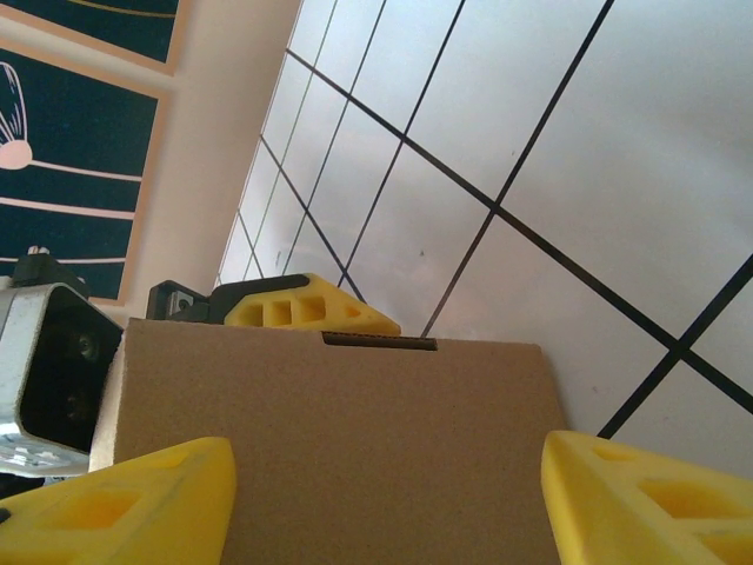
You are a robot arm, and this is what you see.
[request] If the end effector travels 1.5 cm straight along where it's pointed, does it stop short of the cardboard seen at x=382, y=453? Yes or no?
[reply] yes
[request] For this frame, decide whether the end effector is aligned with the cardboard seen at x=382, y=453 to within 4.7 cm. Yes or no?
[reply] yes
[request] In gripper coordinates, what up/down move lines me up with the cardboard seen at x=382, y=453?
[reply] 2.6 cm down
